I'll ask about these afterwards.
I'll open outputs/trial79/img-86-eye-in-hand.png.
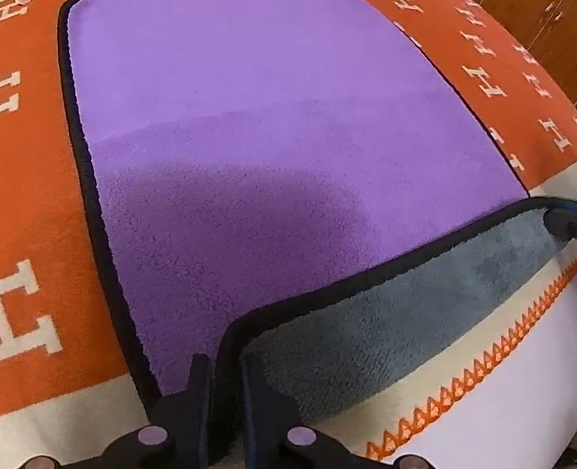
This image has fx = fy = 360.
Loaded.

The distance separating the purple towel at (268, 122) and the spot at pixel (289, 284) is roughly 9.2 cm.
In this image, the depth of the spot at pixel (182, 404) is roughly 8.4 cm.
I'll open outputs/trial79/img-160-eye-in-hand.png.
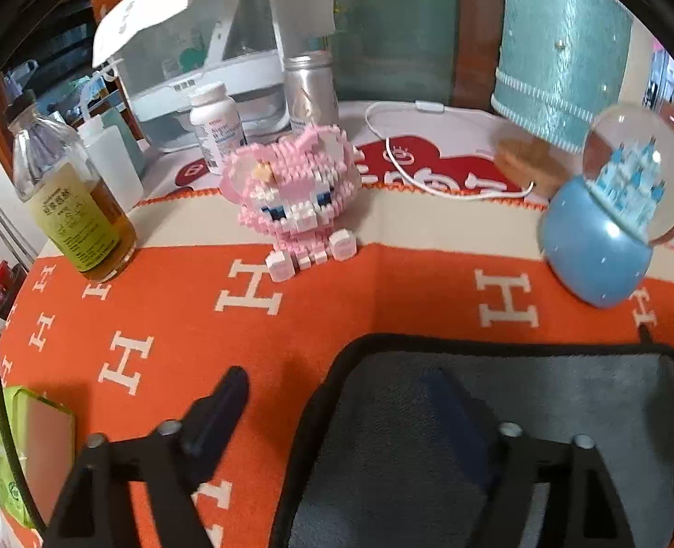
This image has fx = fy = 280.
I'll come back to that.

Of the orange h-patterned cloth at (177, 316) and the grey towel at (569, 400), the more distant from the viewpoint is the orange h-patterned cloth.
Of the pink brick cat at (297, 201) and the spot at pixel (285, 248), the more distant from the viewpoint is the spot at pixel (285, 248).
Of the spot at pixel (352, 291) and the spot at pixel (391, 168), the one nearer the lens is the spot at pixel (352, 291).
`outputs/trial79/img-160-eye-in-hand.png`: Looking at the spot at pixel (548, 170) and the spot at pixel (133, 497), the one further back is the spot at pixel (548, 170).
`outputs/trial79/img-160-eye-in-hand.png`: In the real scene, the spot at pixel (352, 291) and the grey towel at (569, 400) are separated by 15.6 cm, point to point.
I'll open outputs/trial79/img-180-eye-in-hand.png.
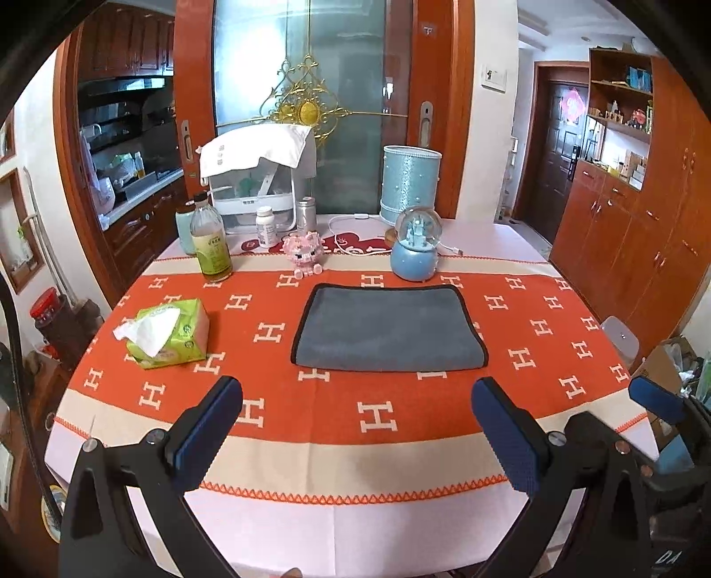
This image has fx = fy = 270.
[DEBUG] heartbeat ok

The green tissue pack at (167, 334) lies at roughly 34.0 cm from the camera.
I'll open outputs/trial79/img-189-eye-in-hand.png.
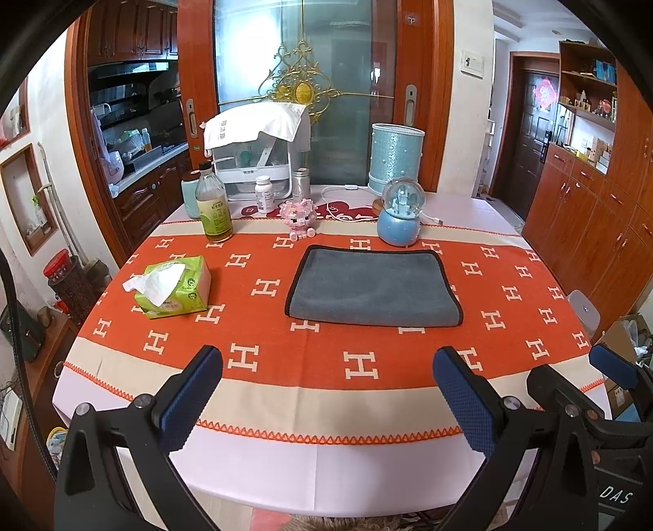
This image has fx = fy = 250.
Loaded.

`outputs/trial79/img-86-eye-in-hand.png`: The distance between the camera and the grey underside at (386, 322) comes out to 15.3 cm.
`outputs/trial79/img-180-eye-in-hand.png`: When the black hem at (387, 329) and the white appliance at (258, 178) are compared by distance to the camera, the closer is the black hem.
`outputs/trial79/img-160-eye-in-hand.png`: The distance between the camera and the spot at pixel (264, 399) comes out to 14.0 cm.
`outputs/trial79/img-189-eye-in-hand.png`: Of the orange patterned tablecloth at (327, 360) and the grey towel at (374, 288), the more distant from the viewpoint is the grey towel.
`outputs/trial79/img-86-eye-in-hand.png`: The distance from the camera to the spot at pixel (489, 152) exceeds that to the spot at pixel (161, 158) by 8.5 cm.
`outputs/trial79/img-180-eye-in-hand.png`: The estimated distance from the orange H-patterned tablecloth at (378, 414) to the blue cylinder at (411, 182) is 47.2 cm.
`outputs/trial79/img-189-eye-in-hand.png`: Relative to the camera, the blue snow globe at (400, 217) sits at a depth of 51.7 cm.
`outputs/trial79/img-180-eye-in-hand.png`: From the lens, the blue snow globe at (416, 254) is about 52.6 cm away.
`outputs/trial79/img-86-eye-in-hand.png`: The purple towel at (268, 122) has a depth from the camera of 19.3 cm.
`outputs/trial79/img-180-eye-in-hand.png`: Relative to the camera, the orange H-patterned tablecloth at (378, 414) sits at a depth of 33.8 cm.
